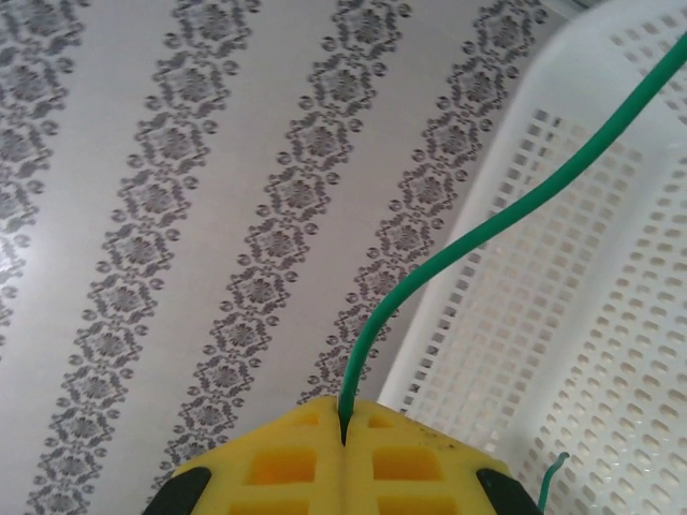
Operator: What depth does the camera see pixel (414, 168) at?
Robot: Around 46.5cm.
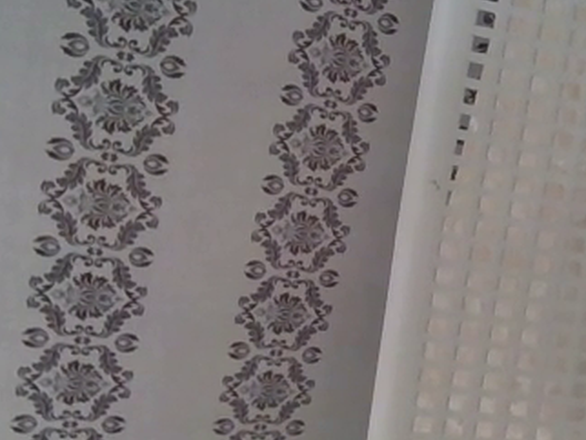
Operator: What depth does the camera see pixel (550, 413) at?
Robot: Around 29.9cm.
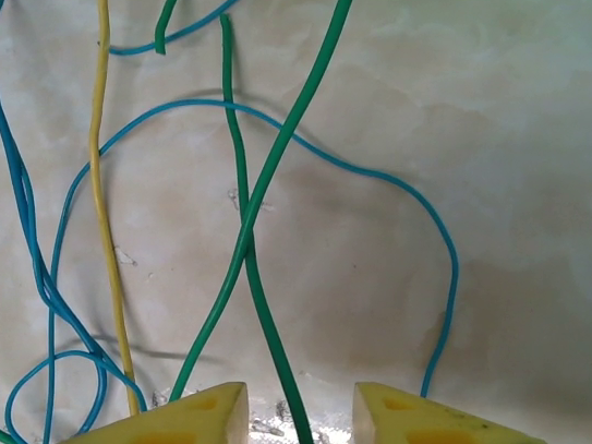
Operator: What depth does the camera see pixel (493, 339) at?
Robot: Around 12.6cm.
